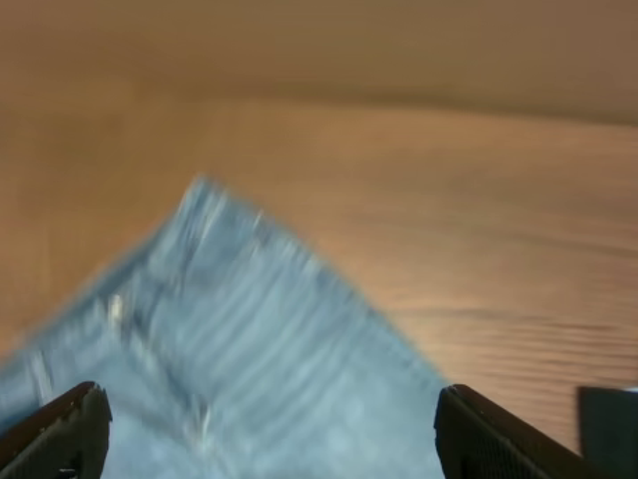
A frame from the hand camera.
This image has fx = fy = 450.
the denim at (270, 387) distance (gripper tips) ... 38.9 cm
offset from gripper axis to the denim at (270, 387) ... left: 0.3 cm, then down: 25.9 cm
